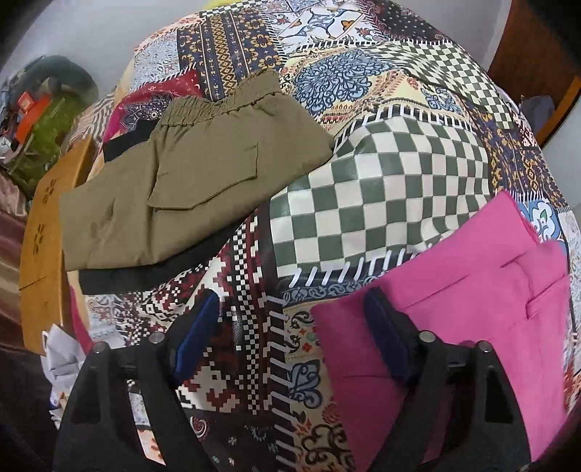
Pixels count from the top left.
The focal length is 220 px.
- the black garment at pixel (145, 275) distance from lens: 18.9cm
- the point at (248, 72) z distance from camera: 30.0cm
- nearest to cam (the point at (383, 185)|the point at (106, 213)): the point at (383, 185)
